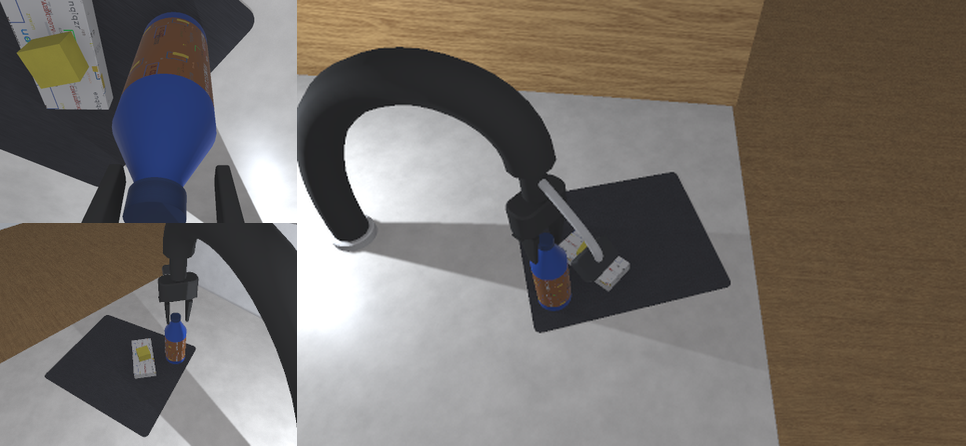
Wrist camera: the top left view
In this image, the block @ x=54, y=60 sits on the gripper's left.
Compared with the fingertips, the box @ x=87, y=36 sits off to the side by 8.4 cm left.
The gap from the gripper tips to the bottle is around 3.0 cm.
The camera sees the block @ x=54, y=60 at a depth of 22.5 cm.
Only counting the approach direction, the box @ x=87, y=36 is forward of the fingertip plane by 14.0 cm.
